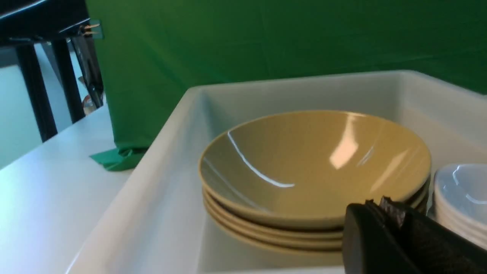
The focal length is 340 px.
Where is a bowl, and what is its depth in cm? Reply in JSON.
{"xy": [316, 167], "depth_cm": 41.7}
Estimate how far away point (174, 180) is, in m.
0.326
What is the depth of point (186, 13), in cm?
64.2
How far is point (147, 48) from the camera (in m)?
0.671
